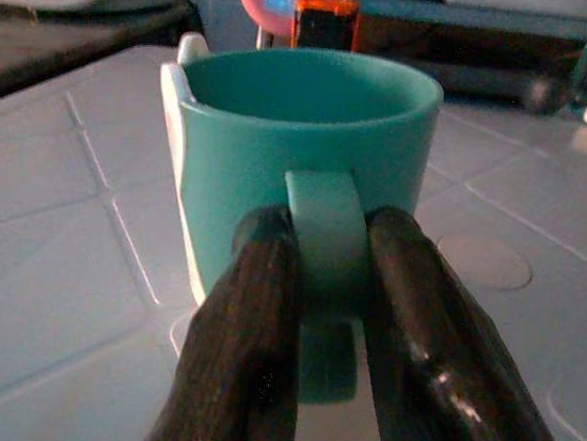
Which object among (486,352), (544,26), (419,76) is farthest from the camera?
(544,26)

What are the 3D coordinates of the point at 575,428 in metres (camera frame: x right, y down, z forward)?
(0.092, 0.068, 0.143)

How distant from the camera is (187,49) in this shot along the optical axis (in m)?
0.153

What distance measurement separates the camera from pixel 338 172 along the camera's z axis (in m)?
0.096

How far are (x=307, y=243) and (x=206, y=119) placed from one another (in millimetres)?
41

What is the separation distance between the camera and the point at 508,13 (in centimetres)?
47.6

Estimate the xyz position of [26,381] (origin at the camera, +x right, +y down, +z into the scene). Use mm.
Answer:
(-85, 51, 137)

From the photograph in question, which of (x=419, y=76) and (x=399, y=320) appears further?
(x=419, y=76)

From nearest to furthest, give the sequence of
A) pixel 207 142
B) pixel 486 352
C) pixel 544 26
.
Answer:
1. pixel 486 352
2. pixel 207 142
3. pixel 544 26

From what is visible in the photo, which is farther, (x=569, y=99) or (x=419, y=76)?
(x=569, y=99)

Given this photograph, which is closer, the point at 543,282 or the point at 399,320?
the point at 399,320

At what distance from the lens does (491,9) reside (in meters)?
0.478

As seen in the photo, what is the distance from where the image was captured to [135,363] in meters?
0.146

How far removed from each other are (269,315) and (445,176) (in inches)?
10.29

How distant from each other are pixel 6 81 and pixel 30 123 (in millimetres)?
147

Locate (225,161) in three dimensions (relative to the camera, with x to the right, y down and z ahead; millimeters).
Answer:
(-16, -14, 102)

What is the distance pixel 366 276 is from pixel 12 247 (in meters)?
0.180

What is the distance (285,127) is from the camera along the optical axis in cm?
9.2

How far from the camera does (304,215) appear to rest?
83mm

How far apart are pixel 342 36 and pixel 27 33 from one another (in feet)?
1.328

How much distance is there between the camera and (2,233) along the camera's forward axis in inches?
7.88

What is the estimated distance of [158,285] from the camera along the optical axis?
0.590 feet

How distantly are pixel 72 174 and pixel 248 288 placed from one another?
0.228 metres
